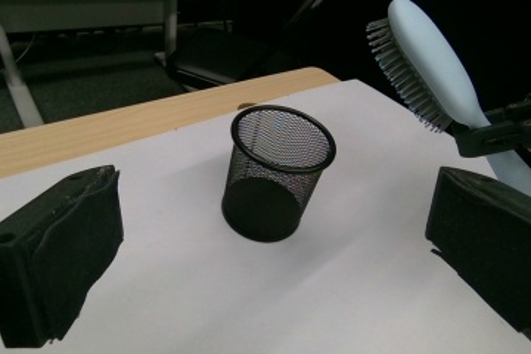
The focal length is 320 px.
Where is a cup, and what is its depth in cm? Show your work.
Location: (285, 146)
Endpoints: (237, 231), (298, 111)
Size in pixels = √((298 − 237)² + (231 − 111)²) = 135 px
Physical size ≈ 12.7 cm
Depth = focal length × physical size / size in pixels = 320 × 12.7 / 135 = 30.1 cm
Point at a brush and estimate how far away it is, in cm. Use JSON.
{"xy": [418, 59], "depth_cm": 24.3}
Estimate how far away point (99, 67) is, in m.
1.657
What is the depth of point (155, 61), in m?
1.808
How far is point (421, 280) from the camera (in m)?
0.309
